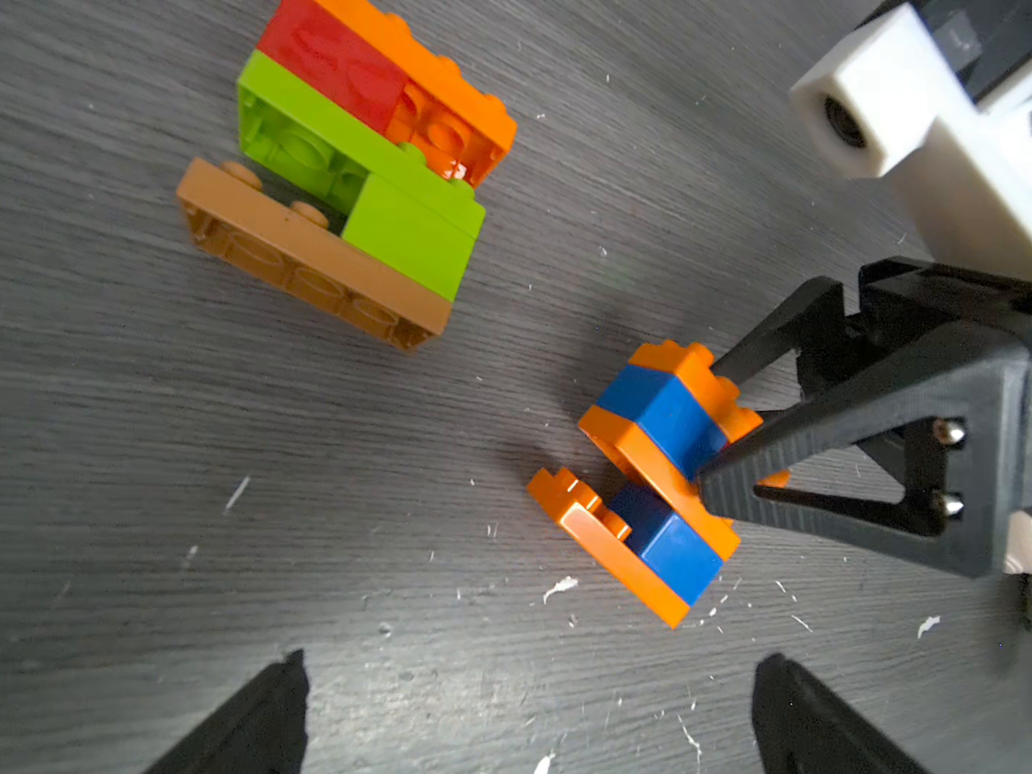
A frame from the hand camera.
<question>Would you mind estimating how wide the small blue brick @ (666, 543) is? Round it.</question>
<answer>about 2 centimetres</answer>
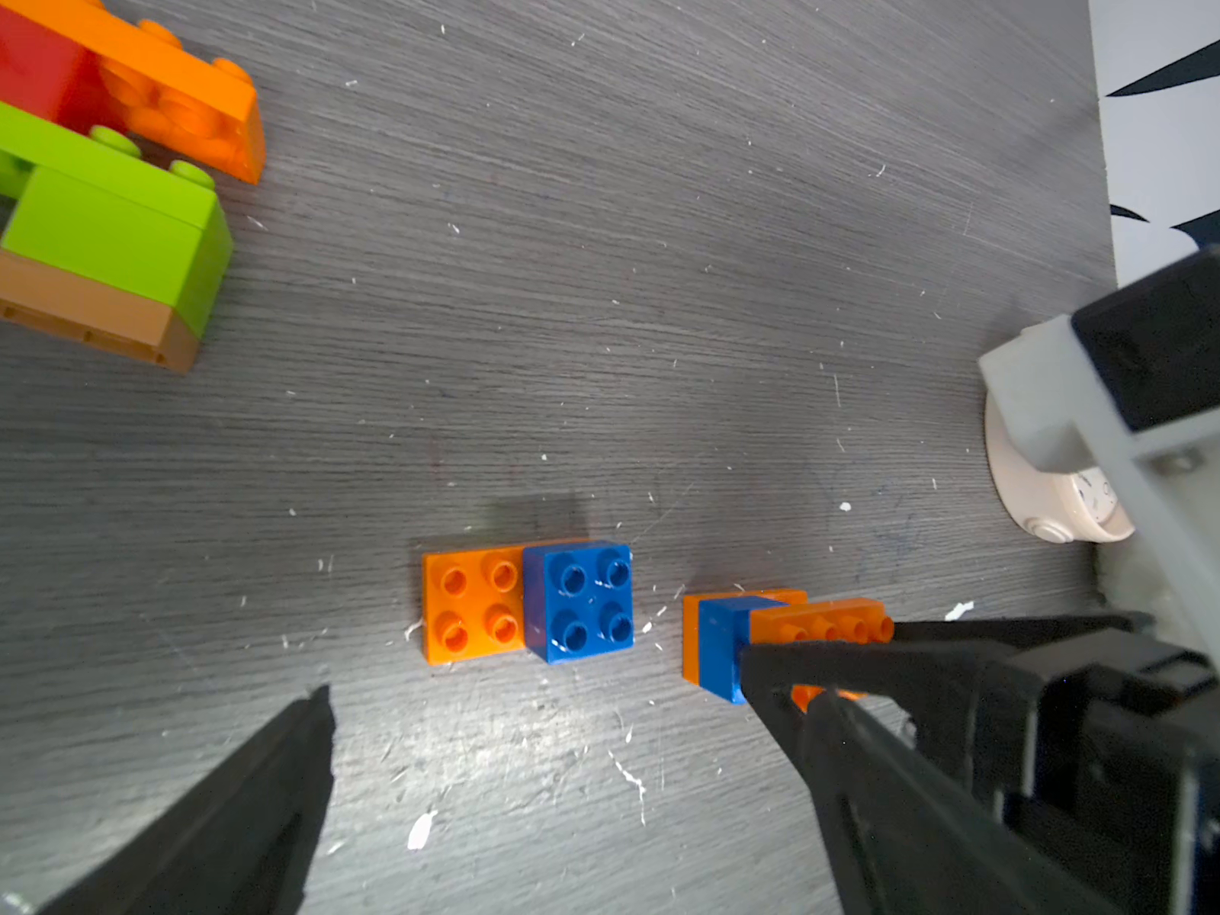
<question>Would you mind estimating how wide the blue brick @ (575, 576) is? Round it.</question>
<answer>about 4 centimetres</answer>
